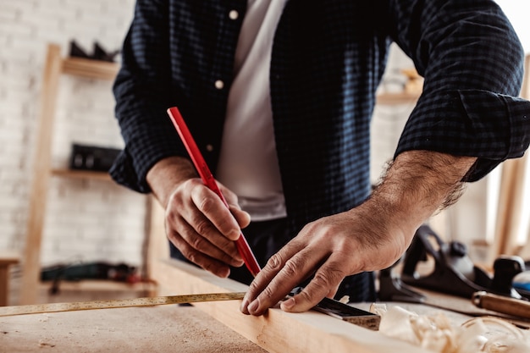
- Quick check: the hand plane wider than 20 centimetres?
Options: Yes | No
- No
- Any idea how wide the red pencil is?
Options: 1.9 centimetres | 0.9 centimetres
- 0.9 centimetres
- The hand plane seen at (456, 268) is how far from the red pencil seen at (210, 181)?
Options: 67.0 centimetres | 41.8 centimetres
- 41.8 centimetres
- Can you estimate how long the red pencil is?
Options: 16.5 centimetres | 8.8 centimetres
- 16.5 centimetres
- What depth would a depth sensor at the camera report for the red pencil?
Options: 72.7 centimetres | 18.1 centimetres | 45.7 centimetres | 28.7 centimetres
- 72.7 centimetres
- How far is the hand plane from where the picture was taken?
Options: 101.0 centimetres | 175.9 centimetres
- 101.0 centimetres
